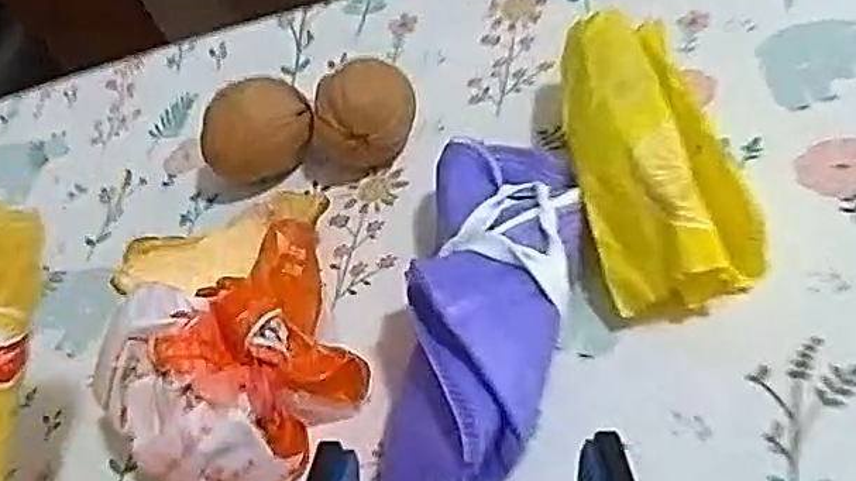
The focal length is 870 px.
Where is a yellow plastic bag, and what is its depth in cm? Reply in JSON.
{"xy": [657, 202], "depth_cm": 19.9}
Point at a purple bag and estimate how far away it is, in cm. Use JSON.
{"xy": [490, 323], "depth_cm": 18.9}
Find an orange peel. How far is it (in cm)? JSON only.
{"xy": [206, 254], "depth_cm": 25.7}
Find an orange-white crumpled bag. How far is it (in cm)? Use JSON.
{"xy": [234, 381], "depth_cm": 19.2}
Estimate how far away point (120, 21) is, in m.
1.126
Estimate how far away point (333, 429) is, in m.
0.215
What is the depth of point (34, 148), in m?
0.370
